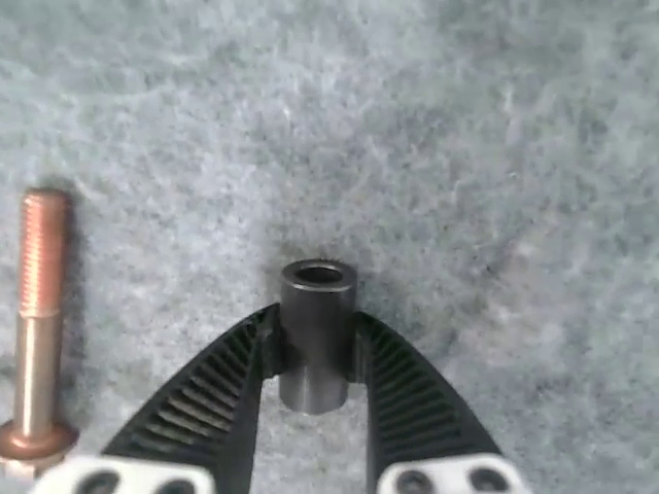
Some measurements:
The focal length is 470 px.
From the viewpoint of this photo, the black sleeve @ x=317, y=346 is 0.110 meters away.
The surface at x=488, y=279 lies at a distance from the black sleeve @ x=317, y=346 of about 0.047 meters.
Between the surface at x=483, y=19 and the surface at x=216, y=233, the distance is 0.077 meters.
From the viewpoint of this photo, the surface at x=483, y=19 is 0.099 meters away.
The estimated depth of the surface at x=82, y=390 from the camera is 0.133 meters.
From where the picture was taken, the surface at x=488, y=279 is about 0.119 meters away.
